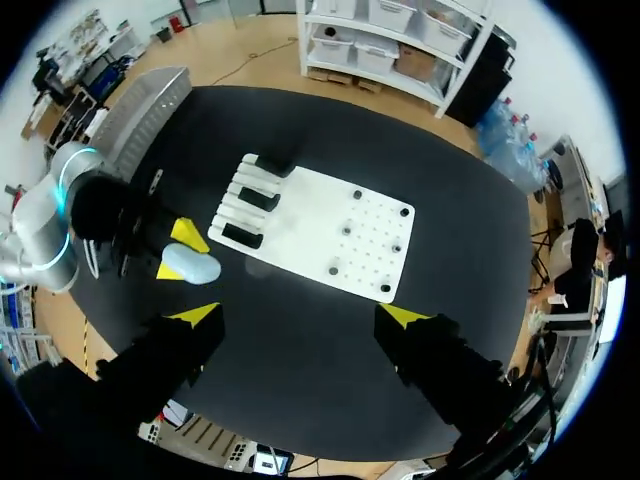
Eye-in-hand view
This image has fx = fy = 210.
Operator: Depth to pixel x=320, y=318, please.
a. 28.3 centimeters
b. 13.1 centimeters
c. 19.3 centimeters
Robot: a. 28.3 centimeters
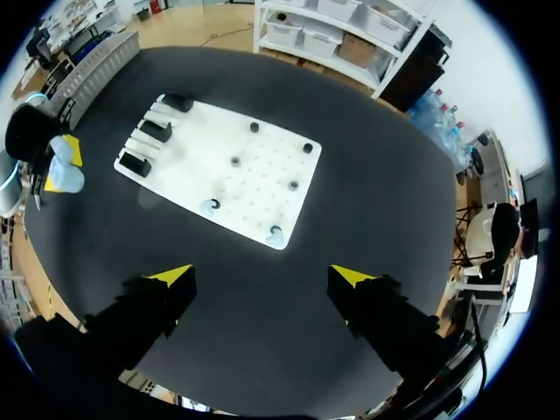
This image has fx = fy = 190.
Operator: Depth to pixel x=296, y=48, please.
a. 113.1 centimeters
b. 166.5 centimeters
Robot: a. 113.1 centimeters
